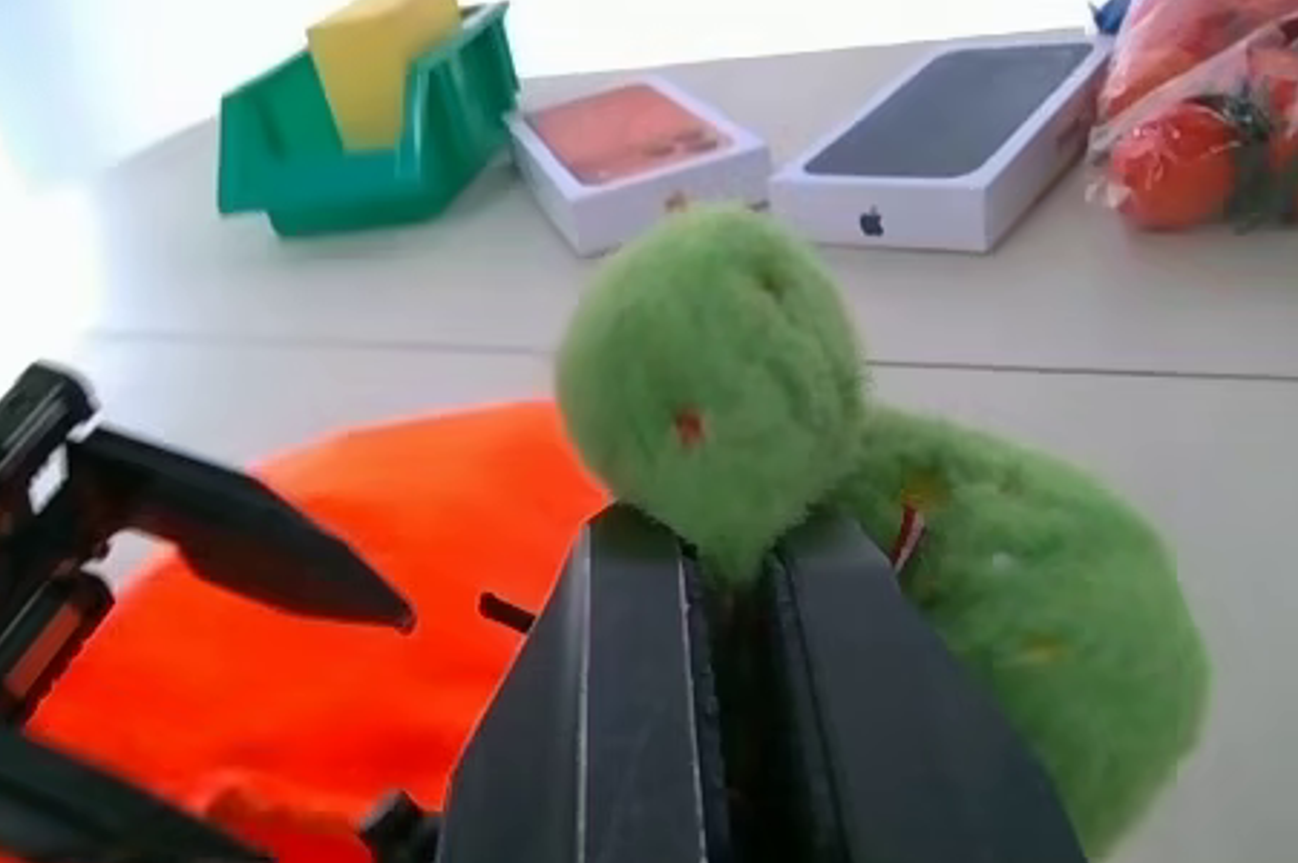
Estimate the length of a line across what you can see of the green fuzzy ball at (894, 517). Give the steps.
Physical span ≈ 6.4 cm
Edges: (595, 280), (1190, 752)
Span in pixels = √((1190 − 595)² + (752 − 280)²) = 759 px
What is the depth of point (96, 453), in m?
0.21
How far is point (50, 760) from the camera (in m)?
0.17
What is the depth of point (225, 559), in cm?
20.9
